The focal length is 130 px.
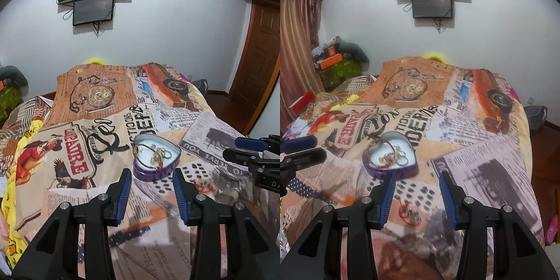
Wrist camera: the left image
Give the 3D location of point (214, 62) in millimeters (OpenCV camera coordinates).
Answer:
(1052, -1123, 1448)

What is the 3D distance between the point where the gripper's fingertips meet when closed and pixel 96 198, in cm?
6.7

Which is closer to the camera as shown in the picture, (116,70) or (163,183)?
(163,183)

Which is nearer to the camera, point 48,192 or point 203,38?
point 48,192

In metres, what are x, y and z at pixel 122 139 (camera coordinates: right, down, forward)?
(-0.042, -0.002, 0.311)

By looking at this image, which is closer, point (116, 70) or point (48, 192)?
point (48, 192)

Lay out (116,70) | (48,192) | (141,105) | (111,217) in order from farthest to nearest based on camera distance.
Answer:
(116,70) > (141,105) > (48,192) > (111,217)

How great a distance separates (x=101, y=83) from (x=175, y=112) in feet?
1.331

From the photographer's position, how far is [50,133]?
37.9 cm

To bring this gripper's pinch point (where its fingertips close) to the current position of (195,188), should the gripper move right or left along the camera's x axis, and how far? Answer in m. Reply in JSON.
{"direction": "right", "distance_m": 0.028}

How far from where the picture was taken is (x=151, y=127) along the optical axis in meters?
0.349

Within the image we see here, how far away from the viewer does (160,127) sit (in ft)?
1.144

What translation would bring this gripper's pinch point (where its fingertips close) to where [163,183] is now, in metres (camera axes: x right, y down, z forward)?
(0.031, 0.047, 0.103)

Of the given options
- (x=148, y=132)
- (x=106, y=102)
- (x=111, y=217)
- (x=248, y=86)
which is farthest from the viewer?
(x=248, y=86)

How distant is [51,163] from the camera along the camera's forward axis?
252mm

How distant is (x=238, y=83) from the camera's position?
1517 millimetres

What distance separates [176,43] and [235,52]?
108.4 cm

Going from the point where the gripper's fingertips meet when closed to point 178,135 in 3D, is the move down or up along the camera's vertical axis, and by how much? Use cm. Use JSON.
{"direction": "up", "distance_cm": 4.4}

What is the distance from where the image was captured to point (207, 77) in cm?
163.5

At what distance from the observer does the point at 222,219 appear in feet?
0.193

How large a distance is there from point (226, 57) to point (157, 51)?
1.113 meters

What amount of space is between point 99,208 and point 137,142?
0.669 ft

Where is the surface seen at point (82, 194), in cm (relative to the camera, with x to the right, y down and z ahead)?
(-11.0, 10.1, 21.5)

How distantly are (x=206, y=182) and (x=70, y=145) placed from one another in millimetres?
315

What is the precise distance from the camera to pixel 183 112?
0.401 metres

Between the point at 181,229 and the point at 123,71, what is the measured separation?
829 mm

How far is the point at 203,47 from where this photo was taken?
1.256 meters
